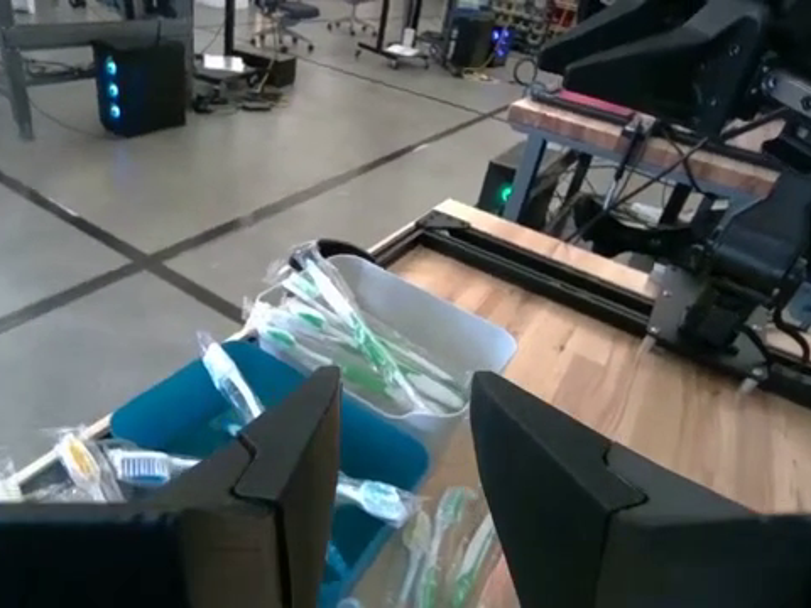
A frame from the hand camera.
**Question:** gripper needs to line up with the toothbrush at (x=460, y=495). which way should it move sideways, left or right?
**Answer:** right

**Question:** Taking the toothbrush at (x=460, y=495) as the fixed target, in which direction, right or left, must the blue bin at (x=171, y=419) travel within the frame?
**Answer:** right

